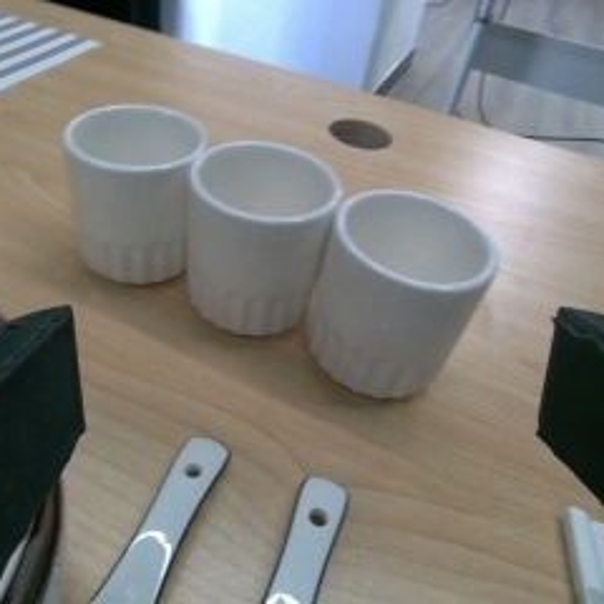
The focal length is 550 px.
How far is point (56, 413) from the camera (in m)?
0.09
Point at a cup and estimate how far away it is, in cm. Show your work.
Pixel: (411, 257)
Endpoints: (338, 382), (440, 202)
Apparent span = √((440 - 338)² + (382 - 202)²) = 207 px
Actual span ≈ 8.7 cm
Distance from the camera = focal length · actual span / apparent span = 550 · 8.7 / 207 = 23.1 cm
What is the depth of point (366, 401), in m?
0.23
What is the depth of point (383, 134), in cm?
42.7
